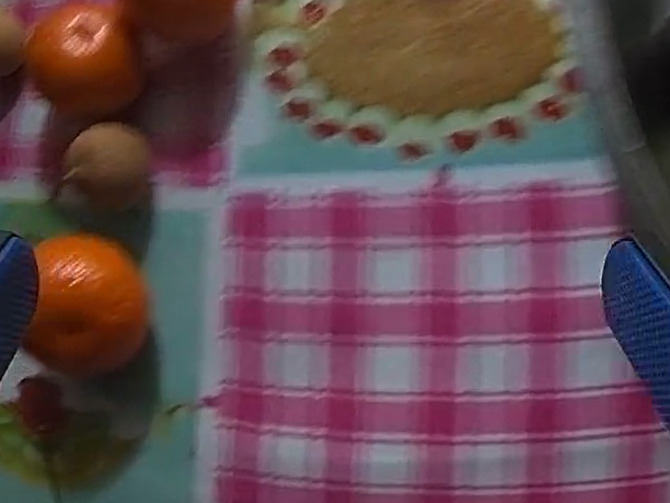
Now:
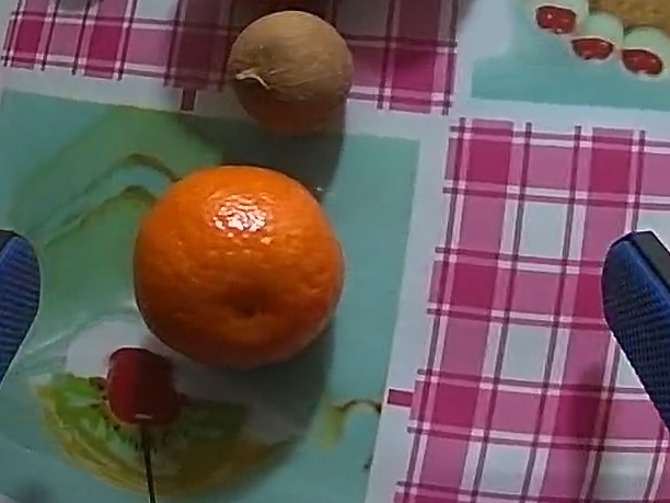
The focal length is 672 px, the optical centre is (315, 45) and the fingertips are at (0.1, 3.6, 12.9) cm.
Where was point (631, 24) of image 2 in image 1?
[360, 104]
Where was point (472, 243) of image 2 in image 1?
[247, 283]
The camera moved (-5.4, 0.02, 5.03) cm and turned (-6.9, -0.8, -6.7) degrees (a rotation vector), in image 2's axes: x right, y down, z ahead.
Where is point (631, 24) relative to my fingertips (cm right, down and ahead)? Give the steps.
In image 1: (360, 104)
Lens distortion: too large to triangulate
Estimated depth ≈ 13.2 cm
Right of the camera ≈ 6.7 cm
Down from the camera ≈ -0.4 cm
Offset = (right, down, depth) - fingertips = (6.7, -0.4, 13.2) - (0.1, 3.6, 12.9) = (6.6, -4.0, 0.3) cm
Is that point where the fingertips would close? no
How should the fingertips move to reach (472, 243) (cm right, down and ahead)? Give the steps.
In image 1: (247, 283)
Lens distortion: small
Without the rotation = (247, 283) rotated by (6.9, 0.8, 6.7) degrees = (237, 187)
Disparity in x = 237 - 472 = -235 px
Pixels from centre = 237 - 315 = -78 px
Depth = (focal length × move right - pixels from centre × move ahead) / disparity = (672 × (-5.4) - (-78) × 5.03) / (-235) = (-3628.8 - (-392.34)) / (-235) = -3236.46 / (-235) = 13.8 cm
Right of the camera ≈ 3.4 cm
Down from the camera ≈ 4.3 cm
Offset = (right, down, depth) - fingertips = (3.4, 4.3, 13.8) - (0.1, 3.6, 12.9) = (3.3, 0.7, 0.9) cm
Is that point where the fingertips would close? maybe
